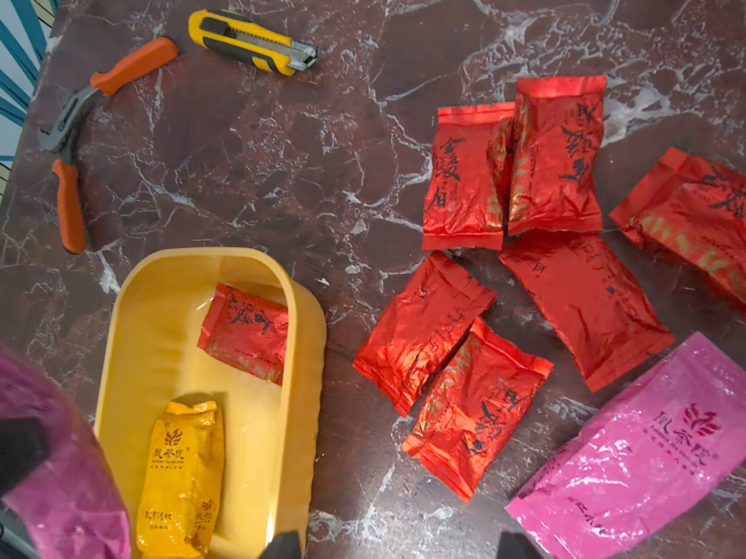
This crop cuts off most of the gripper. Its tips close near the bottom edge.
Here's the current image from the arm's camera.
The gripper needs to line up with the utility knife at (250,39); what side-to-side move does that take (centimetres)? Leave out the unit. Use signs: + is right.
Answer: -13.7
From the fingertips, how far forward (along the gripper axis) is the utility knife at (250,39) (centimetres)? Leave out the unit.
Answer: 36.7
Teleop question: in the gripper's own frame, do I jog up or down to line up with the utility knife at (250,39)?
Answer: up
